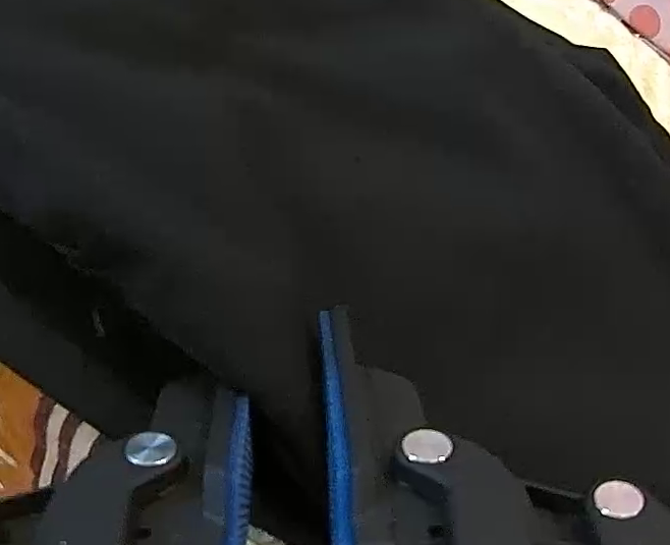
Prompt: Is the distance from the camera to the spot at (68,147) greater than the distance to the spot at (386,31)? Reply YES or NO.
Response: NO

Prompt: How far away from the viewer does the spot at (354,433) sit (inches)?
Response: 3.4 inches

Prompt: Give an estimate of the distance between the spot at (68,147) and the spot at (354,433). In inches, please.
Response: 2.9 inches

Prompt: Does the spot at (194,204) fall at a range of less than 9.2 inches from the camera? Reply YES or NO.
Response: YES

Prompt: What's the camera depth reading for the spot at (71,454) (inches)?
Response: 4.7 inches

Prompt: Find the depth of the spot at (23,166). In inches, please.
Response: 4.0 inches

